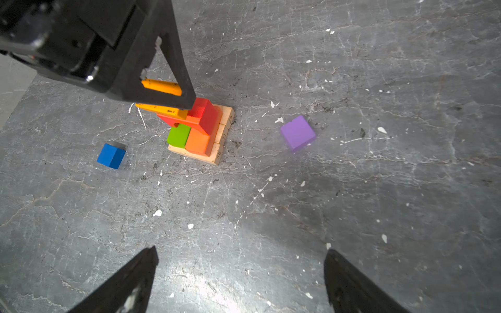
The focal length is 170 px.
Is the gripper going to be short of the blue block even after moving 0.4m in the direction it points? Reply YES or NO.
=> NO.
If we only count the gripper's forward direction, how far is the purple cube from the fingertips?
=> 0.126m.
Can you confirm the blue block lies to the right of the end effector? Reply YES or NO.
=> NO.
Looking at the wrist camera feed, what's the up/down separation between the purple cube and the gripper's pointing line?
=> 0.019m up.
Should the hand be moved left or right to match up with the purple cube?
=> Right.
